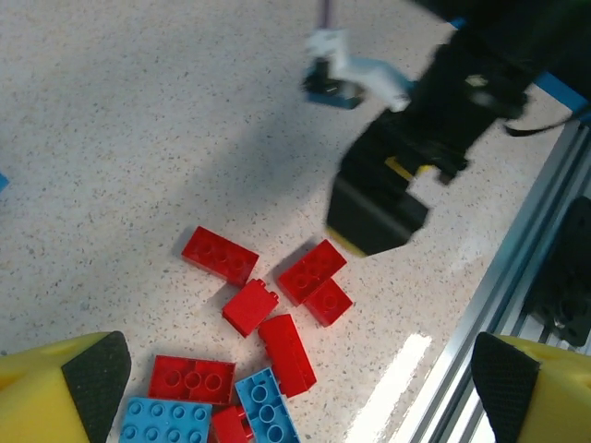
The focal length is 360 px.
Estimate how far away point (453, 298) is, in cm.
38.2
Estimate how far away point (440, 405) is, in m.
0.34
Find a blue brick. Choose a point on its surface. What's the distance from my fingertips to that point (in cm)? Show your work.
Where the fingertips would meet: at (300, 352), depth ≈ 9.3 cm
Blue brick: at (152, 420), depth ≈ 26.9 cm
Ahead = object depth - fingertip depth = 26.9 - 9.3 = 17.6 cm
Right of the fingertips ≈ -10.9 cm
Down from the fingertips ≈ 11.7 cm
Total distance = sqrt(ahead^2 + right^2 + down^2) = sqrt(17.6^2 + (-10.9)^2 + 11.7^2) = 23.8 cm
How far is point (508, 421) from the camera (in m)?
0.08
